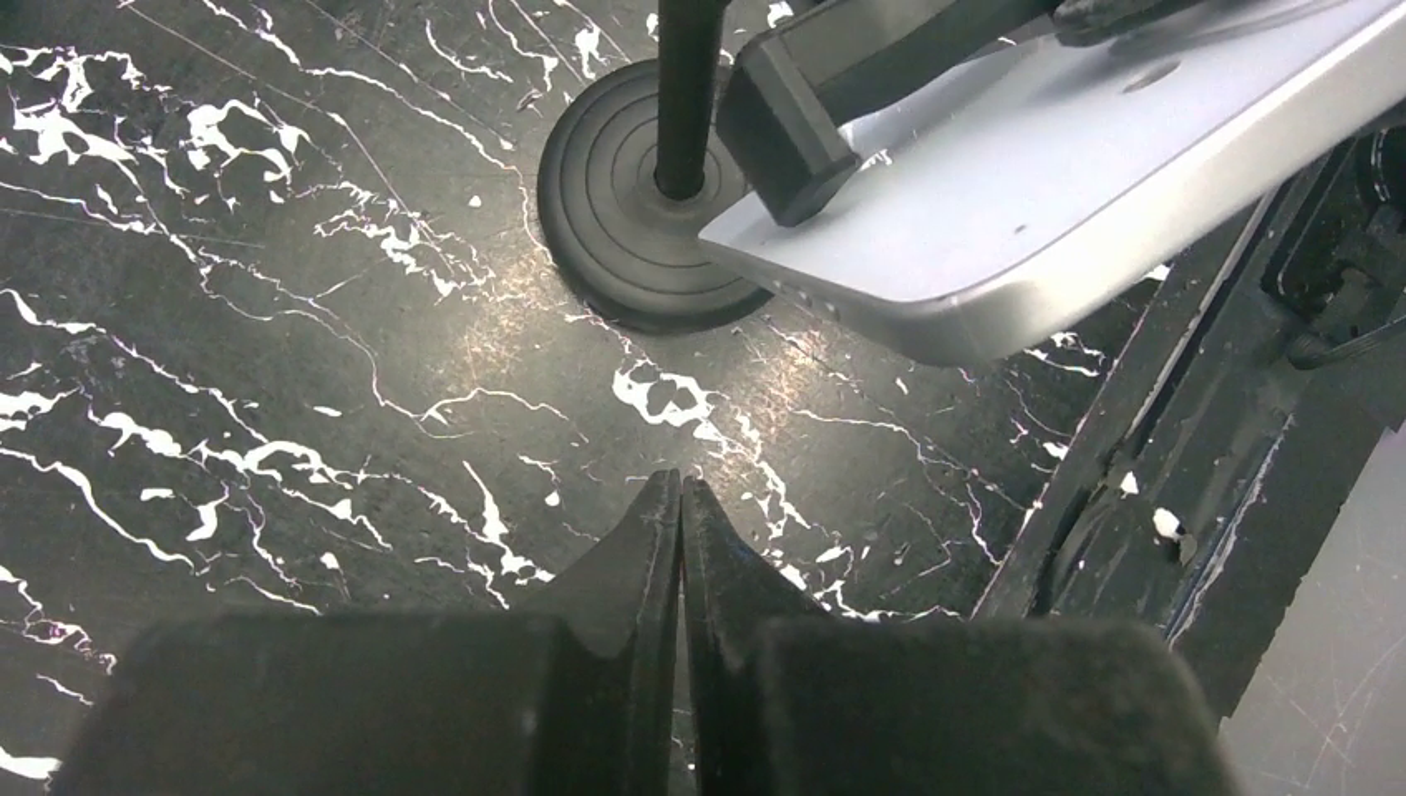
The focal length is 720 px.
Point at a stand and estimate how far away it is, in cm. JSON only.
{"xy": [642, 178], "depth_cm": 28.5}
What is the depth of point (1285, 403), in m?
0.370
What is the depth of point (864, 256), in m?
0.088
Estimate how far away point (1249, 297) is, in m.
0.367
